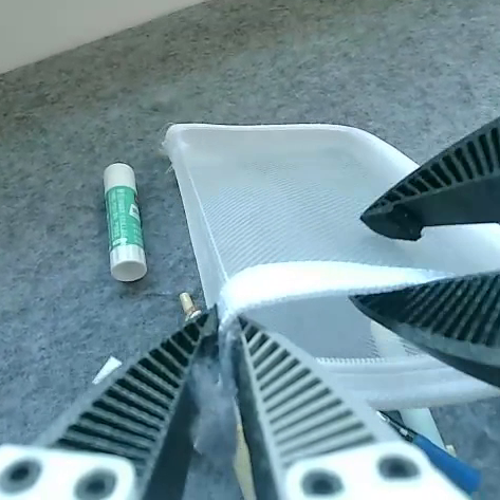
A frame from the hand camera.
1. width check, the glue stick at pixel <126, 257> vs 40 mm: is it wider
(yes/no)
no
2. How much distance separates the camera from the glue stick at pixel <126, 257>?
26.3 cm
